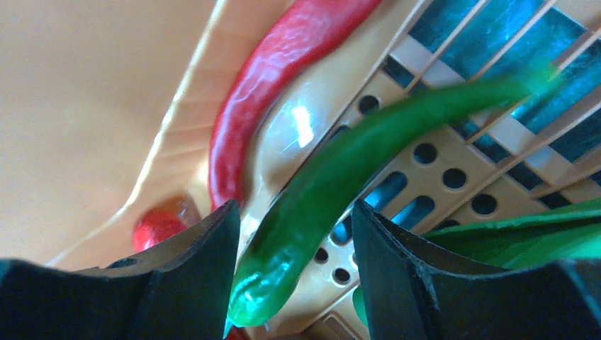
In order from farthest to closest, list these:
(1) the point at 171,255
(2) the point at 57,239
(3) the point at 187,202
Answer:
(3) the point at 187,202
(2) the point at 57,239
(1) the point at 171,255

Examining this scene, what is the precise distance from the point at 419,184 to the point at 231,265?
0.088 metres

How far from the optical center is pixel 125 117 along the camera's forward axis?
0.111m

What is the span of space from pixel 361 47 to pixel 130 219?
0.144 metres

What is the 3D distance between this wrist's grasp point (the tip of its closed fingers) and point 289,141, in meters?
0.032

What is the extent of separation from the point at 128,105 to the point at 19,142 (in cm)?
3.2

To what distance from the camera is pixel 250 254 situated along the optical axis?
0.141 metres

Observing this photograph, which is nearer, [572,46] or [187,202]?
[572,46]

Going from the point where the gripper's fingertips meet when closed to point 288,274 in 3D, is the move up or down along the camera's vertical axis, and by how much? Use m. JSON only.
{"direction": "down", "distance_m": 0.030}

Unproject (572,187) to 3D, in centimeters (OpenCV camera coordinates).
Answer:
(9.9, 0.6, 11.0)

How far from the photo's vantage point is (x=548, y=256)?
0.096m

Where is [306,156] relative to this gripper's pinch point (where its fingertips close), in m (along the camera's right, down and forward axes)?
(0.005, -0.024, 0.001)

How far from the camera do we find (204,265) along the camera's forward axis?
9.2cm

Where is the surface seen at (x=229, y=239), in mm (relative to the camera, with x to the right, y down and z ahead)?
(-28, 28, 124)

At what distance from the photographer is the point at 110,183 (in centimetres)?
13.2

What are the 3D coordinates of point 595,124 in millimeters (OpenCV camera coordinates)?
(100, -16, 103)

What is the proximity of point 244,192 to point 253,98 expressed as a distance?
5.6 cm

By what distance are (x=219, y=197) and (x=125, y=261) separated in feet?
0.275

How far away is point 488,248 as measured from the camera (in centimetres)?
11.4

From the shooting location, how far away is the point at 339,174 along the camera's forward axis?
0.413ft

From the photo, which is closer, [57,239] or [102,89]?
[102,89]

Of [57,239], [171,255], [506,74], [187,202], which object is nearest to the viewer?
[171,255]

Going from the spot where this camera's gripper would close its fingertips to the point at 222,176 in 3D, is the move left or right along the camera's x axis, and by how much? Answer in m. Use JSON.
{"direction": "left", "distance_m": 0.037}

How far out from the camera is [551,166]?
0.363 feet

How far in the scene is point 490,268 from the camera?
0.068 meters

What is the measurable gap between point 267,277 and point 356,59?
103mm
